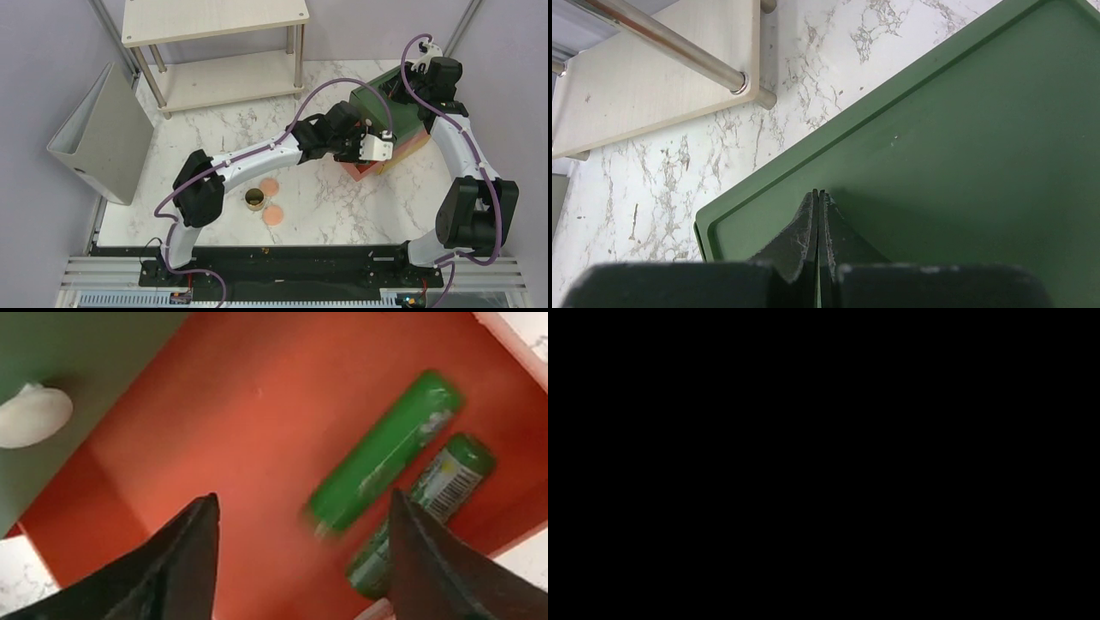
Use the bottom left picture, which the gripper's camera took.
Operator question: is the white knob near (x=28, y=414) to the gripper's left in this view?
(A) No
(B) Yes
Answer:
B
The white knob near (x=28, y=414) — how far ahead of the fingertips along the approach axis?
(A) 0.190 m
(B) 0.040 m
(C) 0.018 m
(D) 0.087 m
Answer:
C
